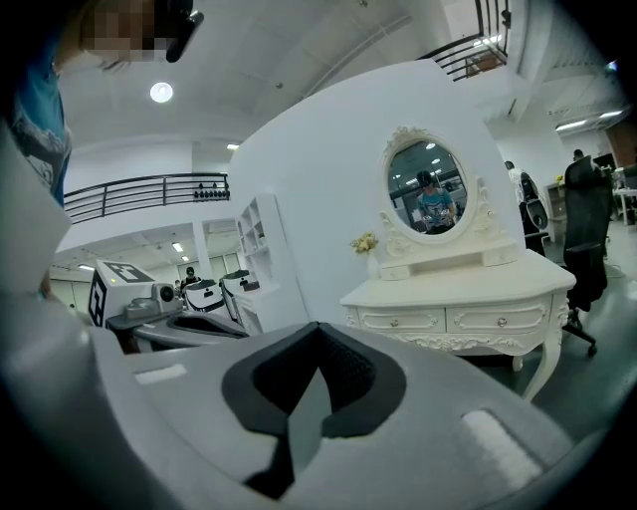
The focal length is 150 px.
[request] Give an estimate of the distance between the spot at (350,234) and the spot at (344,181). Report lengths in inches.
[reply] 14.9 in
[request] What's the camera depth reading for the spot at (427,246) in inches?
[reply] 27.4 in
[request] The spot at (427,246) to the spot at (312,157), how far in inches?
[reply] 43.7 in
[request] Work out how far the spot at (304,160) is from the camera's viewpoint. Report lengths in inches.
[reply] 49.7 in
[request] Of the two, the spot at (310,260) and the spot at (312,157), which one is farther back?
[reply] The spot at (310,260)
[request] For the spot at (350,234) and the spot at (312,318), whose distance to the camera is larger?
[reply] The spot at (312,318)
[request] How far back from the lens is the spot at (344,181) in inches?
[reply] 39.8 in
